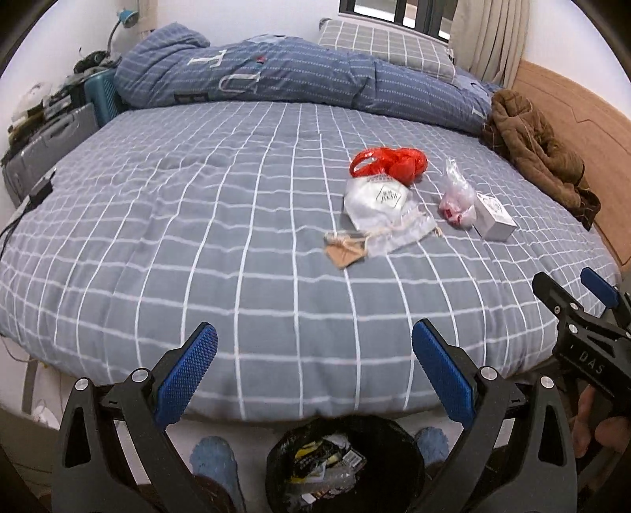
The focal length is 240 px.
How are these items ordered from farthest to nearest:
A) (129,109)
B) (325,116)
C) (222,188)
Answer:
1. (129,109)
2. (325,116)
3. (222,188)

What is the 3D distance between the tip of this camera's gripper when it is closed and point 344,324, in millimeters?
68

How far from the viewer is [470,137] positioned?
818 millimetres

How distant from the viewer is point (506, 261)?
27.8 centimetres

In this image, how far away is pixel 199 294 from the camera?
0.629 ft

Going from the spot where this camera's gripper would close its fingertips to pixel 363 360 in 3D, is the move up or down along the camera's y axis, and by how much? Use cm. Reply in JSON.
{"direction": "down", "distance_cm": 4.6}

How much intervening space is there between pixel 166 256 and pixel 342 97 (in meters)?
0.782

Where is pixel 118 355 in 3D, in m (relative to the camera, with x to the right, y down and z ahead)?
(-0.180, 0.089, 0.157)

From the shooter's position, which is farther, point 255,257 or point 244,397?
point 255,257

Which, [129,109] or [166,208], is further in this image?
[129,109]

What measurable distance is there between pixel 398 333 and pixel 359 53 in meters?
0.935

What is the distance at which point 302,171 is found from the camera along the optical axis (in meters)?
0.357

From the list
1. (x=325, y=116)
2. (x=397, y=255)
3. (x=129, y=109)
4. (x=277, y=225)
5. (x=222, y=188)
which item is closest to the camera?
(x=397, y=255)

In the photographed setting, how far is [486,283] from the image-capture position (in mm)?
233

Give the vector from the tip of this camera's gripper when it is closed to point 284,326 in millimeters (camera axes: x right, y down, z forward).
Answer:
(-22, 18, 55)

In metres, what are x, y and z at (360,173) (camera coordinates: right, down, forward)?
(0.069, -0.126, 0.334)

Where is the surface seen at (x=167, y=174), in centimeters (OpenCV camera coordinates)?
(-23.4, -13.6, 32.3)

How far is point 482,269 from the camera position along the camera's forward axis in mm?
249

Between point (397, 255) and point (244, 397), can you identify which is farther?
point (397, 255)

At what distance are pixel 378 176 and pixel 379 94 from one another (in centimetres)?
63.6

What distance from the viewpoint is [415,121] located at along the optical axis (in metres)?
0.763

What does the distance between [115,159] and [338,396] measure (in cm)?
60.0

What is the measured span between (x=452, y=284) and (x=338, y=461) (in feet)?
1.592

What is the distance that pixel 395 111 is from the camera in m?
0.730

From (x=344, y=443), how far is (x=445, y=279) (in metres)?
0.461

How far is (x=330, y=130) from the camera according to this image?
21.02 inches

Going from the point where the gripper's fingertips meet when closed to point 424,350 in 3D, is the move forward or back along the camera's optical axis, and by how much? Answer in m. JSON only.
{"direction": "back", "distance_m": 0.036}
